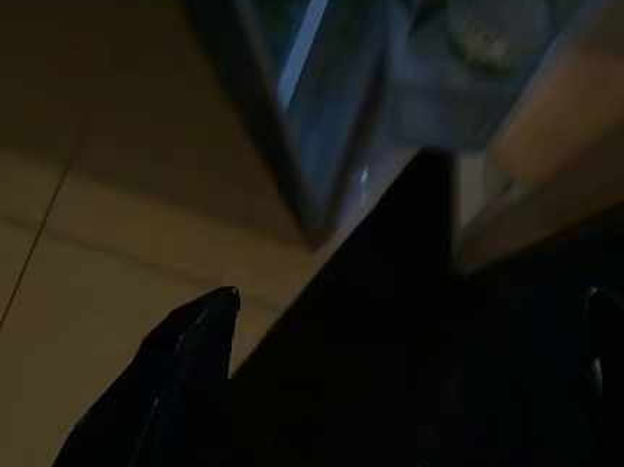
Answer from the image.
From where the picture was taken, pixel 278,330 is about 71.8 cm away.
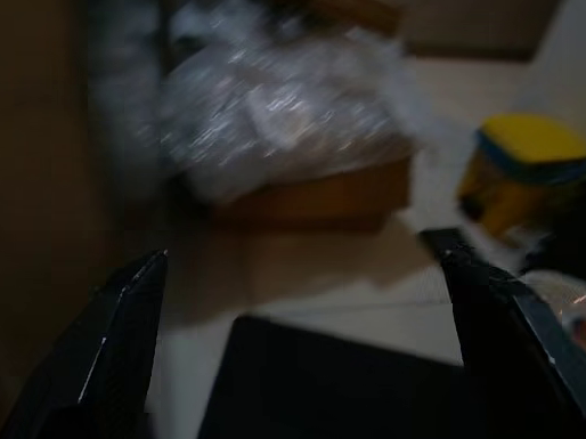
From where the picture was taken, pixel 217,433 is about 79.8 cm away.
